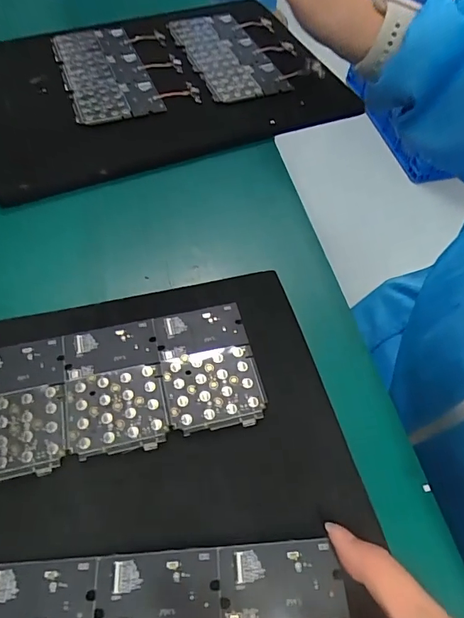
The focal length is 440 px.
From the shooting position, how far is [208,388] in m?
0.259

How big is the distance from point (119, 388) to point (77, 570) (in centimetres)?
9.1

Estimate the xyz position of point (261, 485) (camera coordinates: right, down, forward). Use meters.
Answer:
(0.015, 0.093, 0.232)

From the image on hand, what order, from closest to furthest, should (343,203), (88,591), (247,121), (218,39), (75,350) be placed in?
(88,591), (75,350), (247,121), (218,39), (343,203)

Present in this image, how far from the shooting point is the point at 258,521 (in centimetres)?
21.8

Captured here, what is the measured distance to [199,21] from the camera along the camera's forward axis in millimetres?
489

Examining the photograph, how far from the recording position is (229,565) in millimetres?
203

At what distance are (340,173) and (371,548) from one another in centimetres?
43.9

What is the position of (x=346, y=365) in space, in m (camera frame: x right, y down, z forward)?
(0.075, 0.037, 0.289)

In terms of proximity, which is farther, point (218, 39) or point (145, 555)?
point (218, 39)

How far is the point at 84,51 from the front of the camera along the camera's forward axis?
0.444 m

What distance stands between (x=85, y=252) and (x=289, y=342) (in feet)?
0.725

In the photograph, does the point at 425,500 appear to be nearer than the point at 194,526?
No

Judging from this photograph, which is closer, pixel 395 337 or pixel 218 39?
pixel 395 337

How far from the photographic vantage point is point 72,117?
38.9cm

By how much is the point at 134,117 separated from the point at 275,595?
37.6 cm

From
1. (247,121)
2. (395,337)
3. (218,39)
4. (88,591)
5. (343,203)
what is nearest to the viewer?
(88,591)

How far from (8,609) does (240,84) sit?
1.428 feet

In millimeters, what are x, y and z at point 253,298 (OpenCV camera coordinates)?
(15, -7, 297)

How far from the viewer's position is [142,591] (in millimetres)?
198

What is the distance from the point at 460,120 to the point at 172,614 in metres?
0.388

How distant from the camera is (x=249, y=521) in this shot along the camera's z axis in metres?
0.218

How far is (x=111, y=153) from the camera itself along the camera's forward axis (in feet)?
1.220
